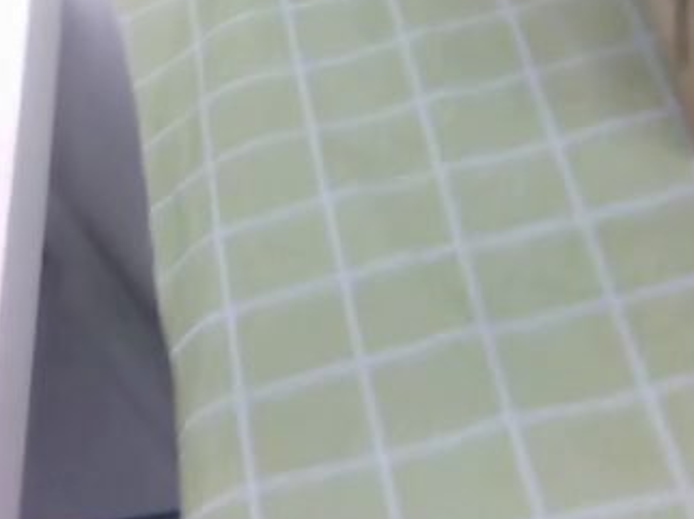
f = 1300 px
Q1. For the log: distance between pixel (218, 121) and pixel (132, 65)?
1. 7.9cm 2. 3.6cm
A1. 1.

Q2. For the log: distance between pixel (197, 39) and pixel (309, 347)?
1. 19.0cm 2. 9.8cm
A2. 1.

Q3. For the log: distance between pixel (557, 384) and pixel (76, 412)?
1. 305.0cm 2. 30.3cm 3. 65.5cm 4. 141.3cm
A3. 3.

